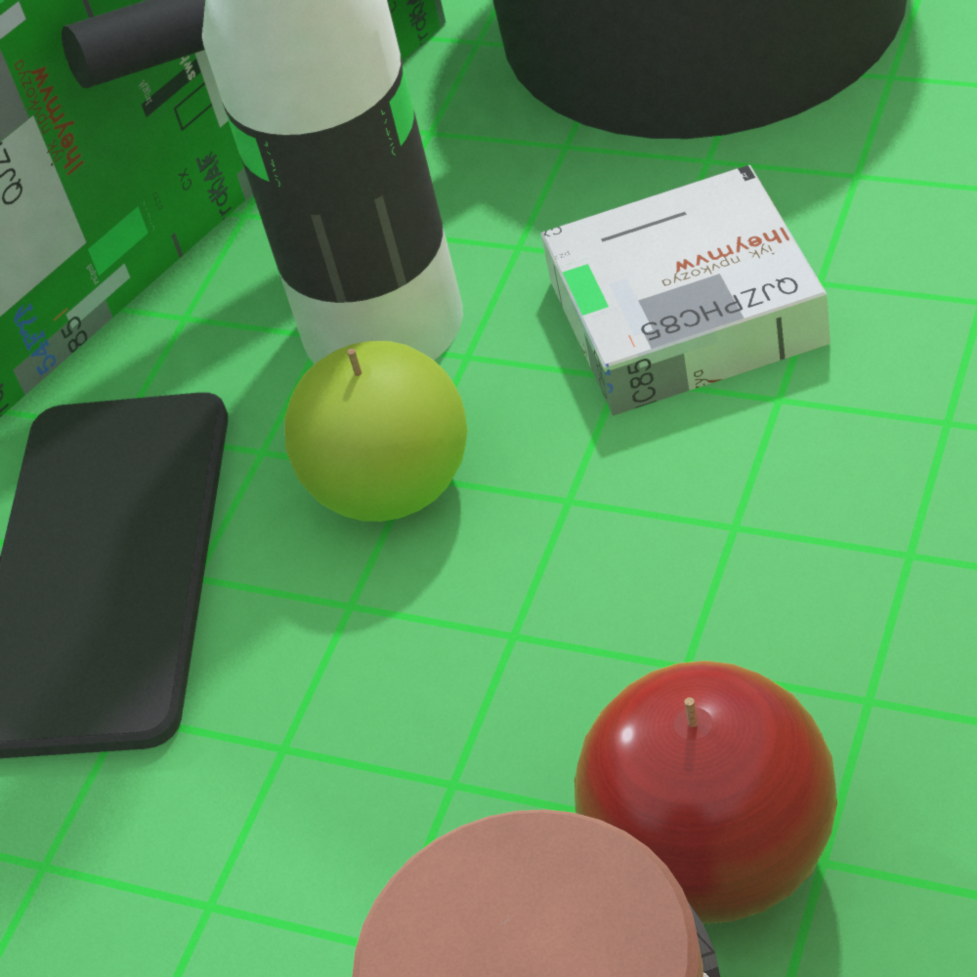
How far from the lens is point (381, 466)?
0.692 m

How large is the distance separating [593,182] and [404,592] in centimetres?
20.1

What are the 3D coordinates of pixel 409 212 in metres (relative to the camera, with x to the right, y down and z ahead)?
(-0.026, -0.093, 0.729)

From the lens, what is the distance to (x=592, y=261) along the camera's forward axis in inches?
29.87

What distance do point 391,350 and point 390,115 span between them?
7.6 centimetres

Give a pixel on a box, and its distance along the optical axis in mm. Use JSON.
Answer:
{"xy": [685, 289], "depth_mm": 742}

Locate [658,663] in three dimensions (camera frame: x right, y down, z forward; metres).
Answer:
(0.053, 0.054, 0.673)

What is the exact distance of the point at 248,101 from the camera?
0.684 meters

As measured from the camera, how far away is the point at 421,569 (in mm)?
714

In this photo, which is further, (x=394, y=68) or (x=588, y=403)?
(x=588, y=403)

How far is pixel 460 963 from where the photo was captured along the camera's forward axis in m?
0.451

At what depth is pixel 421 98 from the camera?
0.875 m

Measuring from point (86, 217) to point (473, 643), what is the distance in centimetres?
22.6

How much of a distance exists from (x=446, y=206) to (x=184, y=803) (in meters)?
0.271

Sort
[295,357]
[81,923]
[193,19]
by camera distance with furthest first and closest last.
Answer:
[295,357] → [193,19] → [81,923]

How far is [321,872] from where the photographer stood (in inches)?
25.36

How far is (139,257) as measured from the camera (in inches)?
32.16

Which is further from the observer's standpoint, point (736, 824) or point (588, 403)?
point (588, 403)
